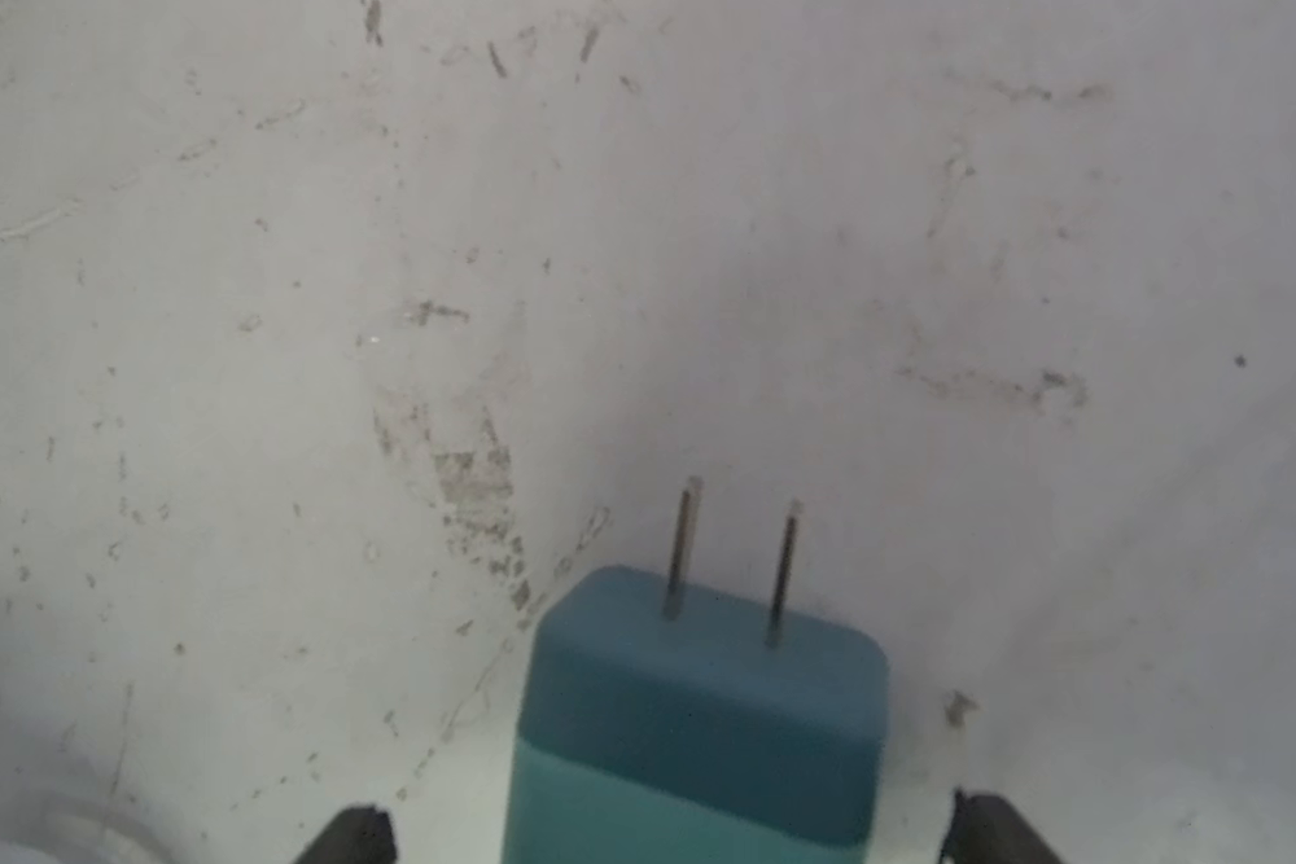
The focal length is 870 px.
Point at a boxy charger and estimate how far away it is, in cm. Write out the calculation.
Pixel: (688, 859)
Endpoints: (512, 756), (871, 834)
Size in pixels = √((871 - 512)² + (834 - 756)²) = 367 px
Actual size ≈ 4.1 cm
Depth = focal length × actual size / size in pixels = 870 × 4.1 / 367 = 9.7 cm
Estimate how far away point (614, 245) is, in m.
0.125
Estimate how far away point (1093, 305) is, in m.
0.109
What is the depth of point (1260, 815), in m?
0.105
